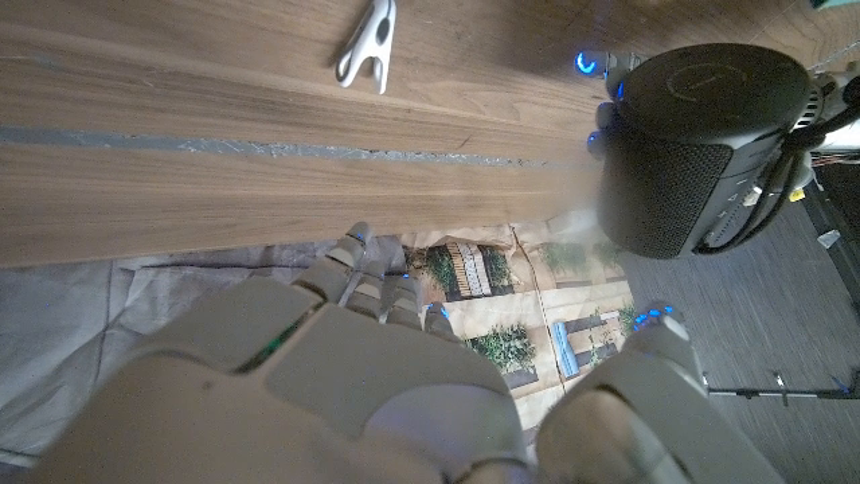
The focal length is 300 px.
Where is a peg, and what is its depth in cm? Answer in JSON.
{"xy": [366, 43], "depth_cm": 19.1}
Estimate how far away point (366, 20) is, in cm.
18.5
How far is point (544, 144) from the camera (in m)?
0.430
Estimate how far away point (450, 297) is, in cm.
62.0
